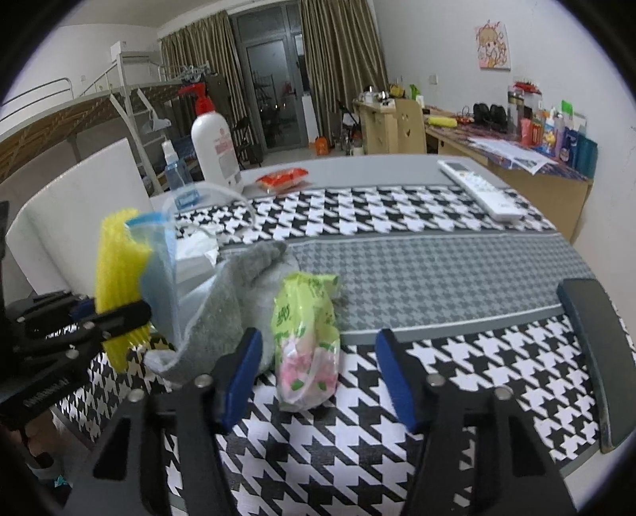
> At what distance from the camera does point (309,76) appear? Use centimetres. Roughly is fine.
270 cm.
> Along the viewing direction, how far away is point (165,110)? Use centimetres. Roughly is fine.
267 cm.
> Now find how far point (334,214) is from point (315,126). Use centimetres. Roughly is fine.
370 cm.
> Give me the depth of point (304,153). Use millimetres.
3274 mm.
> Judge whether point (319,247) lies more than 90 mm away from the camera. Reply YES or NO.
YES.
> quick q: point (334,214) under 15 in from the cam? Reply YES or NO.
YES.
